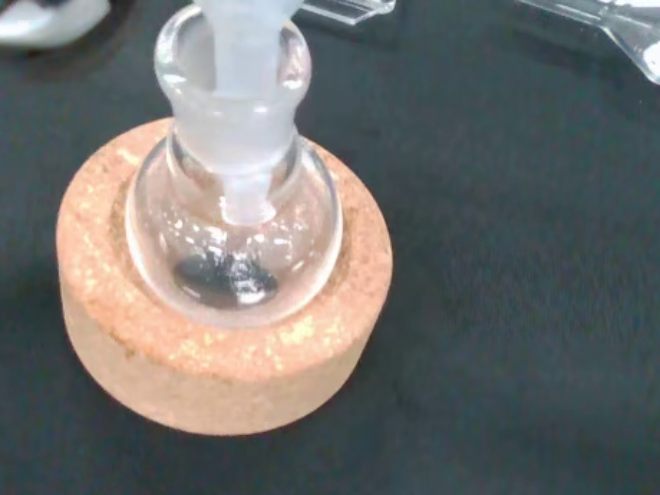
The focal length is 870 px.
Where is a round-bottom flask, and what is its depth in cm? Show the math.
Position in the image: (233, 207)
Edge pixels: (148, 155), (334, 189)
Size in the image = √((334 − 148)² + (189 − 155)²) = 189 px
Real size ≈ 4.2 cm
Depth = focal length × real size / size in the image = 870 × 4.2 / 189 = 19.3 cm
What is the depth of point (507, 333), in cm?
24.7
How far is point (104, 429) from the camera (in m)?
0.204
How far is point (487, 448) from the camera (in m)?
0.226
